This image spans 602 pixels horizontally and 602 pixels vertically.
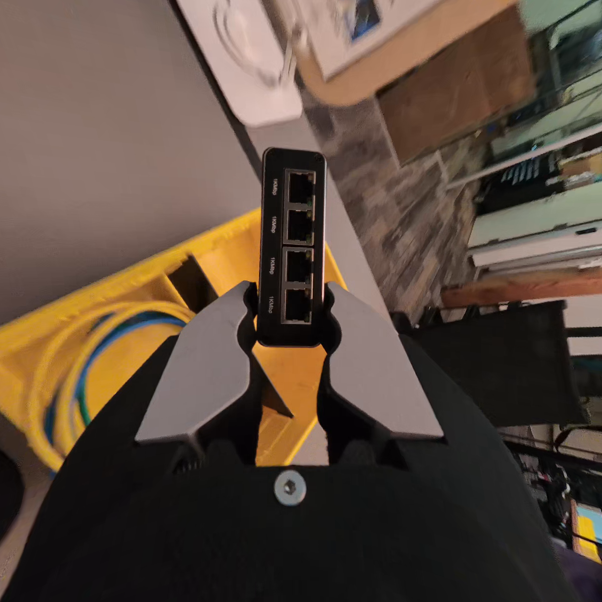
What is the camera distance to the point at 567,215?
3.246 meters

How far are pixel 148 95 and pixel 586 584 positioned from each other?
187.4 centimetres

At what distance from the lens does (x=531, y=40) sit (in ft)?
14.965

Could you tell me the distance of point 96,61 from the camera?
10.30 inches

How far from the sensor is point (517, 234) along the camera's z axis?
3.466 meters

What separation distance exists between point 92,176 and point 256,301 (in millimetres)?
245

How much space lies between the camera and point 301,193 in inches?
4.56

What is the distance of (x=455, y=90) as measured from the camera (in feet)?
6.561

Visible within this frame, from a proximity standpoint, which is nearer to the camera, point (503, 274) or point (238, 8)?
point (238, 8)

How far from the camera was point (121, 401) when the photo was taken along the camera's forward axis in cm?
7.0

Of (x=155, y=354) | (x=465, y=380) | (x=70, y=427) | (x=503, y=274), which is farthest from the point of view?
(x=503, y=274)

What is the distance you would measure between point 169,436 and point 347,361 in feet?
0.169

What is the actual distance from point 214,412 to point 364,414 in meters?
0.037

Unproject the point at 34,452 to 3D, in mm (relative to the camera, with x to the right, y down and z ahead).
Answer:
(-207, 119, 204)

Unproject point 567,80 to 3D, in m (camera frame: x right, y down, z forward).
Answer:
(3.980, -3.298, 4.143)

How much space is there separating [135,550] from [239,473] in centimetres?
1.8

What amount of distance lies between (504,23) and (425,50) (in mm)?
2383

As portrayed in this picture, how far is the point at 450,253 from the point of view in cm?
325.1

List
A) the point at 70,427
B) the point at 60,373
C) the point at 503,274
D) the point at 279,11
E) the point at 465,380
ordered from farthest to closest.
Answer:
1. the point at 503,274
2. the point at 465,380
3. the point at 279,11
4. the point at 60,373
5. the point at 70,427

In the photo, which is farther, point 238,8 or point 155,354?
point 238,8

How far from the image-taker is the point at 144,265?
0.180m

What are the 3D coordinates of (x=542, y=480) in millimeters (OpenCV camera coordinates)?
(2865, 2133, 3288)

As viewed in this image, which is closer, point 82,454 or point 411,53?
point 82,454
